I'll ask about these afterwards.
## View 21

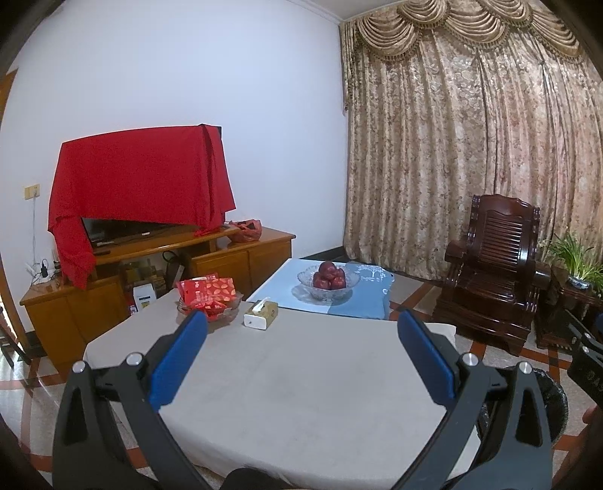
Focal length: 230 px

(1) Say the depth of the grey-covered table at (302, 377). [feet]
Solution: around 2 ft
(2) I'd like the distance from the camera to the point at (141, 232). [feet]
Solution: around 4 ft
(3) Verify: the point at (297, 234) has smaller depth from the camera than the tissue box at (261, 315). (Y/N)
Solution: N
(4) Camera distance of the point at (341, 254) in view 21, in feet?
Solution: around 10 ft
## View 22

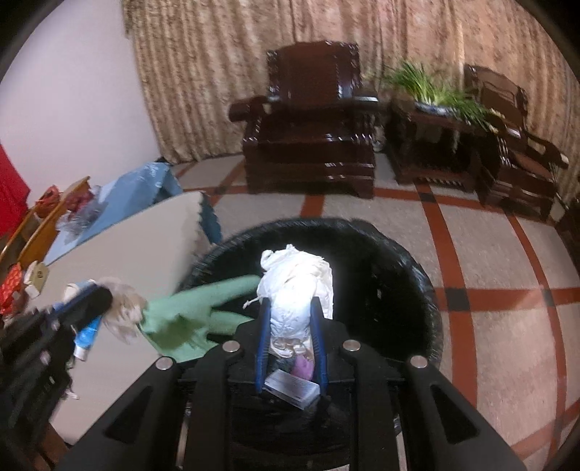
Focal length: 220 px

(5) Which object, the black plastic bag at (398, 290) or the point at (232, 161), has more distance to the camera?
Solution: the point at (232, 161)
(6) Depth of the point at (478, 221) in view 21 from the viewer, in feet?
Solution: around 5 ft
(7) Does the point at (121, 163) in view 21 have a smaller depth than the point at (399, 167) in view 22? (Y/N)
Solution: Y
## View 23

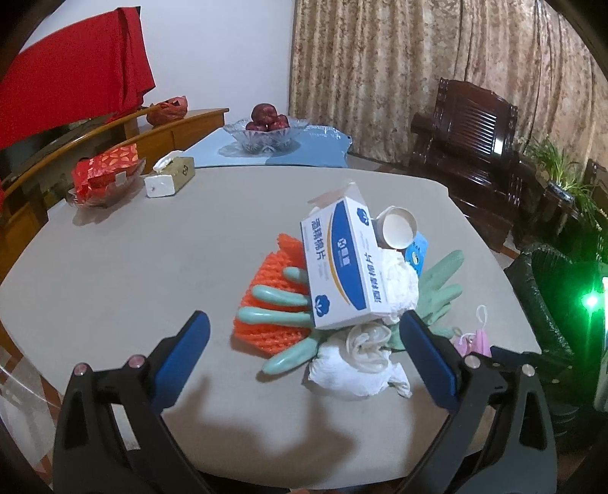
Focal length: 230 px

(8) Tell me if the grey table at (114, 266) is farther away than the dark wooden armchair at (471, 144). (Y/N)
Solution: N
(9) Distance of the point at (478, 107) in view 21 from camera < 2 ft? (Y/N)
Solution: N
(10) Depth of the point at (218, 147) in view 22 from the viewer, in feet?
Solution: around 7 ft
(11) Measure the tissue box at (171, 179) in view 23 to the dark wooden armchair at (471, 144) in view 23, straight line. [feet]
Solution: around 6 ft
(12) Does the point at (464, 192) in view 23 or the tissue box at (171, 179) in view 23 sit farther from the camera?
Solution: the point at (464, 192) in view 23
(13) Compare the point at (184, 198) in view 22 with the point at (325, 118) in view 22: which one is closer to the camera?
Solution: the point at (184, 198) in view 22
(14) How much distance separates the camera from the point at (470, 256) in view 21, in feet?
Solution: around 5 ft
